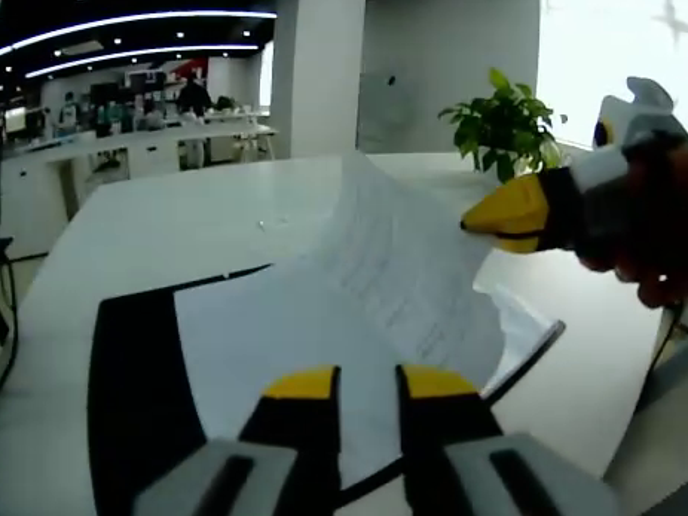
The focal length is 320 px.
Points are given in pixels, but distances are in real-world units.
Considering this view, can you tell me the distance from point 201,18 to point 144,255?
20.901ft

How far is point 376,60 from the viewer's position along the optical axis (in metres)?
3.38

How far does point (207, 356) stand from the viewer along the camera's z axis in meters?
0.27

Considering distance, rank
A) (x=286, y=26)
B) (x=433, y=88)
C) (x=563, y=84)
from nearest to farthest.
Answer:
(x=563, y=84)
(x=286, y=26)
(x=433, y=88)

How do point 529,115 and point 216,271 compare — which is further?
point 529,115

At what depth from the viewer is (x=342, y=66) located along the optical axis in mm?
2634

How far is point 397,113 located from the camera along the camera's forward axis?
3.31 m

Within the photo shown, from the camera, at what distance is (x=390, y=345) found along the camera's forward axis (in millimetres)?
287

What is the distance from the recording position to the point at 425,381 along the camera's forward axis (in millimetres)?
97

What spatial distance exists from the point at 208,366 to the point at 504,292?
34.2 centimetres

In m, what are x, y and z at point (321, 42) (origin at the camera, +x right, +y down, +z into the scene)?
(-0.249, -1.990, 2.414)

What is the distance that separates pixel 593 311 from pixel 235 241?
554 millimetres

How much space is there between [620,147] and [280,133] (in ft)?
10.17

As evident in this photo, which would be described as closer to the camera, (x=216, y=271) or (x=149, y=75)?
(x=216, y=271)

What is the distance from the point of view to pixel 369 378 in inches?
10.03

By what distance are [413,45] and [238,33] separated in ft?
15.39

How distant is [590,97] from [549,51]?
1.749 ft

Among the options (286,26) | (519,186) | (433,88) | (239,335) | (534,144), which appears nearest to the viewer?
(519,186)

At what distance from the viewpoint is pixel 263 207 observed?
0.64 metres

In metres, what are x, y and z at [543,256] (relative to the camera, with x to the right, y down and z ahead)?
(0.349, 0.006, 0.472)

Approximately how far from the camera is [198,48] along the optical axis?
5109mm

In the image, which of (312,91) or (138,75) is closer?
(312,91)

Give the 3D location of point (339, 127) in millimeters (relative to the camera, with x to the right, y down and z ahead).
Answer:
(-58, -1302, 2940)
